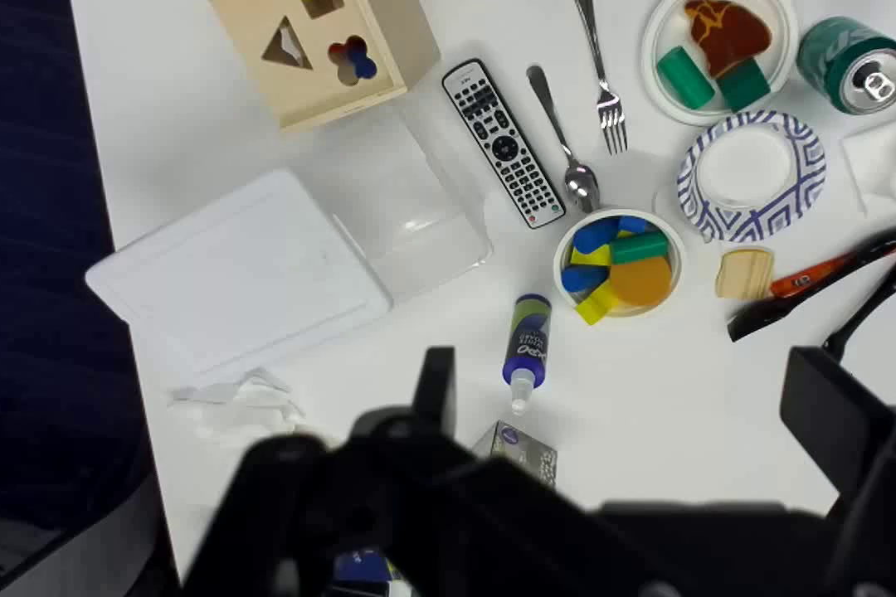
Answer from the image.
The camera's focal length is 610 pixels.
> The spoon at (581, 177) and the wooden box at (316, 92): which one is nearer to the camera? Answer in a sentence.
Of the two, the spoon at (581, 177) and the wooden box at (316, 92), the one nearest the camera is the wooden box.
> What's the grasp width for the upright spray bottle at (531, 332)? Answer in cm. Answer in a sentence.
The true width of the upright spray bottle at (531, 332) is 4.8cm.
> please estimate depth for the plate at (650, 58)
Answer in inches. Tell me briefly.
The plate at (650, 58) appears at a camera distance of 24.6in.
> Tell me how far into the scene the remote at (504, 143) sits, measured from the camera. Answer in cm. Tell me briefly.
From the lens, the remote at (504, 143) is about 68.4cm away.
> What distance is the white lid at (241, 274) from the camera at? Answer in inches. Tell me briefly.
The depth of the white lid at (241, 274) is 24.9in.
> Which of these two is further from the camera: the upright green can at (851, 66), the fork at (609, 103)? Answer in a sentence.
Of the upright green can at (851, 66) and the fork at (609, 103), the camera is farther from the fork.
